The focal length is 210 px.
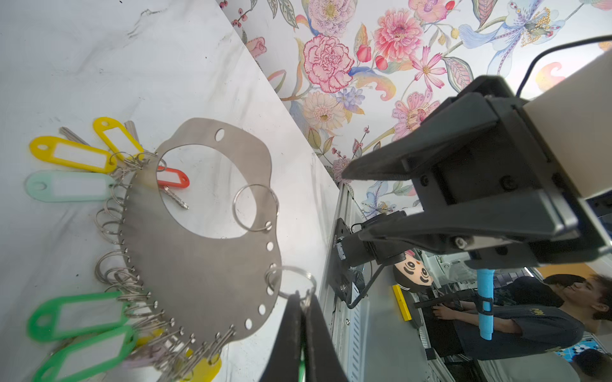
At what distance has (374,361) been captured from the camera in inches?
15.64

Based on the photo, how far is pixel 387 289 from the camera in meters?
0.620

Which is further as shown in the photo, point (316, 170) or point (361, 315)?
point (316, 170)

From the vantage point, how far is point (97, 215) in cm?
16.9

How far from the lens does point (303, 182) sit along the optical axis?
0.497 m

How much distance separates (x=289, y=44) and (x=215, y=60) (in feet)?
0.958

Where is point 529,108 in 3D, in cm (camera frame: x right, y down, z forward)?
(12.2, -3.9, 11.5)

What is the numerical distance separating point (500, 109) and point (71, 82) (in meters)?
0.331

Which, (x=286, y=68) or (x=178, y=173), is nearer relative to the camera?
(x=178, y=173)

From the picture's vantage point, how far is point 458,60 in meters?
0.552

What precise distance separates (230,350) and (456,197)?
0.229 m

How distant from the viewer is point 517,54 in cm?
52.0

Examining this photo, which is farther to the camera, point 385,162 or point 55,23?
point 55,23

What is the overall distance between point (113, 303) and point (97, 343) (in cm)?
2.2

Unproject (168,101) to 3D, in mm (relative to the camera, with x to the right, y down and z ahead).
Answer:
(-175, -102, 280)

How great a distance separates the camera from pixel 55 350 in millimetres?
126

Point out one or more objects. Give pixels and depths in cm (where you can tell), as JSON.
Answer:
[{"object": "red-orange tag", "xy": [174, 178], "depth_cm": 23.6}, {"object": "small wire ring", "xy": [291, 281]}, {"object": "keyring", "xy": [198, 264]}]

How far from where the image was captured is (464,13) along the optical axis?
1.693 ft
